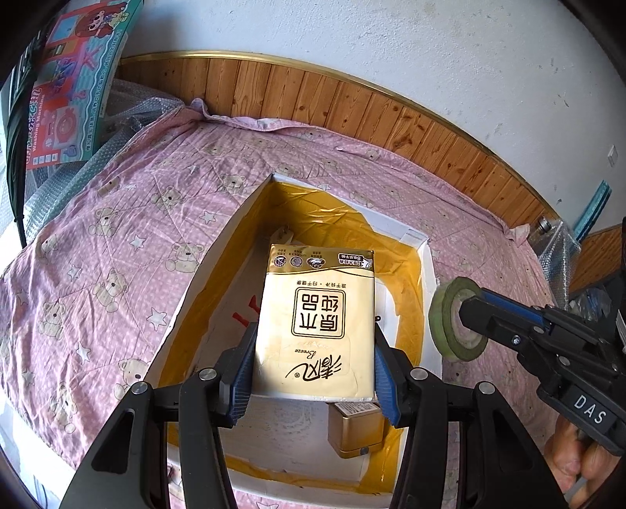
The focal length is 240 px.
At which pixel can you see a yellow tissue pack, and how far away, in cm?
[317, 313], 10.3 cm

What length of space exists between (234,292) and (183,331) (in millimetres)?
123

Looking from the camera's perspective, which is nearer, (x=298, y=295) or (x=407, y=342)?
(x=298, y=295)

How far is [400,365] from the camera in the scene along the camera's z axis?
8.3 cm

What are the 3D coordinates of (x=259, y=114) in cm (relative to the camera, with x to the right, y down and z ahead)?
(-15.3, -42.8, 57.6)

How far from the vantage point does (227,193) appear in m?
0.409

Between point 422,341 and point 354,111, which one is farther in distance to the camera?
point 354,111

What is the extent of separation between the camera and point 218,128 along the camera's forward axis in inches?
21.41

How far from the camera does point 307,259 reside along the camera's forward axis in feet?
0.379

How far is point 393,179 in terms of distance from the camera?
626 mm

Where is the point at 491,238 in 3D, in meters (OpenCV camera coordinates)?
(0.606, -0.092, 0.647)

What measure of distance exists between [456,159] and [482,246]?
0.276 meters

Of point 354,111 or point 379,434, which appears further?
point 354,111

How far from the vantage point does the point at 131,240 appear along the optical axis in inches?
11.60

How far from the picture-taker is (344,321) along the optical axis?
0.102m

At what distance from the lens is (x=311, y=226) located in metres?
0.330

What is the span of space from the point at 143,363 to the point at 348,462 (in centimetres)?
26.2

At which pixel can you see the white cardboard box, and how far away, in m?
(219, 251), 0.215 m

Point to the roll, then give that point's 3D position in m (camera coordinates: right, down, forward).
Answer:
(454, 317), at (0.074, 0.027, 0.108)

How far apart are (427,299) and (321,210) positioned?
17.0 cm
